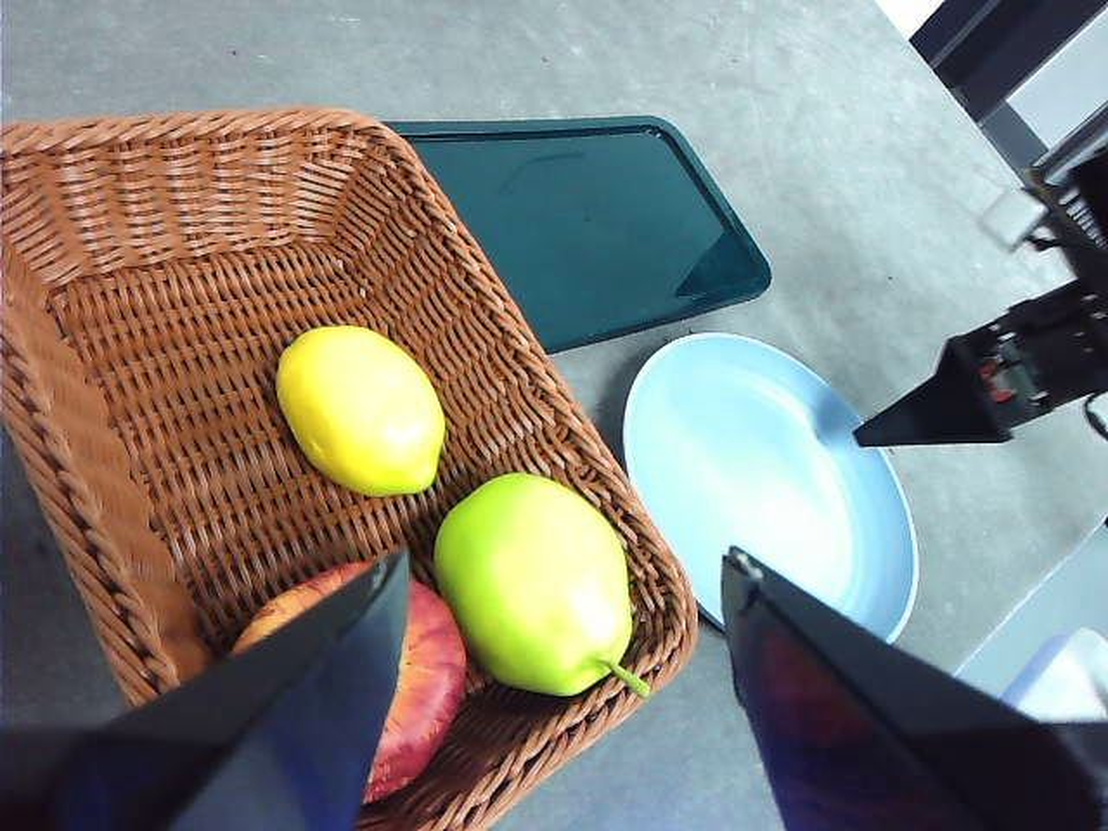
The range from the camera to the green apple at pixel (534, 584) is 27.3 cm.
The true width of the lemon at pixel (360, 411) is 5.5 cm.
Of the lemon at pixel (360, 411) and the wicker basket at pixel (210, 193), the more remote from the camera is the wicker basket.
